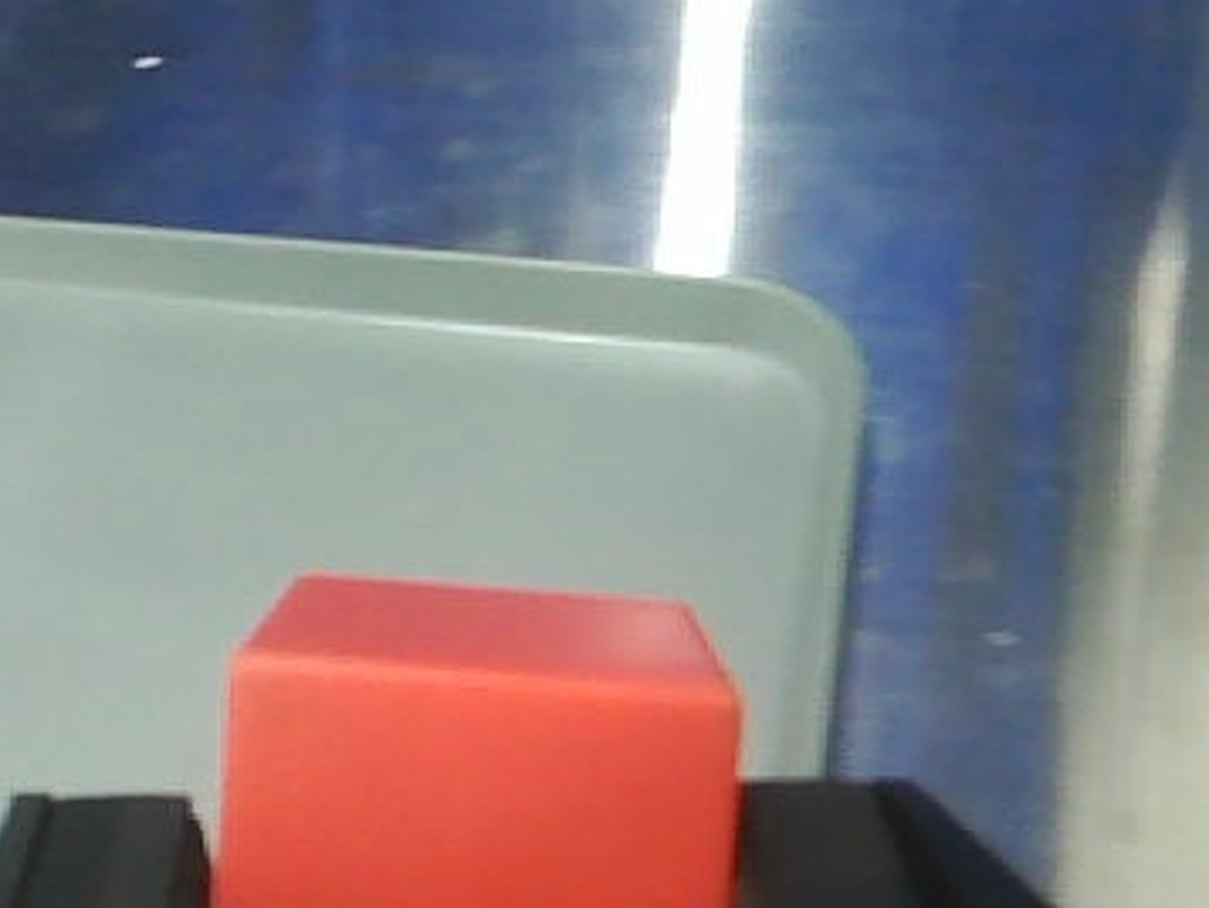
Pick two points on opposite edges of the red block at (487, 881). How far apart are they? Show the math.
Real size ≈ 3.1 cm
Edge pixels: (223, 859), (726, 901)
Apparent size = √((726 − 223)² + (901 − 859)²) = 505 px
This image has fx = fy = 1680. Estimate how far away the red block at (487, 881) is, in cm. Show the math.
Distance = focal length × real size / apparent size = 1680 × 3.1 / 505 = 10.3 cm
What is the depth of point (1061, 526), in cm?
35.2
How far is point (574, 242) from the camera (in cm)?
43.1
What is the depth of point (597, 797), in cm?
10.2
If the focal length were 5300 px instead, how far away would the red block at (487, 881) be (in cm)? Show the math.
Distance = focal length × real size / apparent size = 5300 × 3.1 / 505 = 32.5 cm
